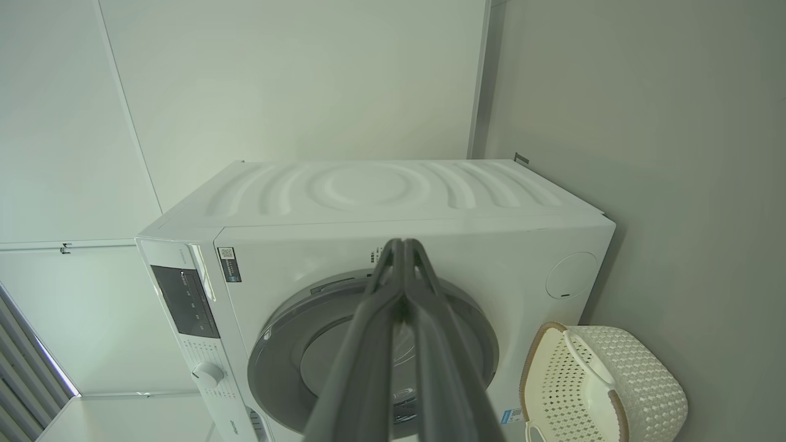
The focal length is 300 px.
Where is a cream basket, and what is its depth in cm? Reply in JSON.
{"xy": [587, 410], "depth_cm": 60.2}
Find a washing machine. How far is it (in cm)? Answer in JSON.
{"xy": [260, 250], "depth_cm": 46.6}
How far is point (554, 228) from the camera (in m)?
0.520
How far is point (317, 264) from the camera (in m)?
0.488
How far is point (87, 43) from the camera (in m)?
0.822
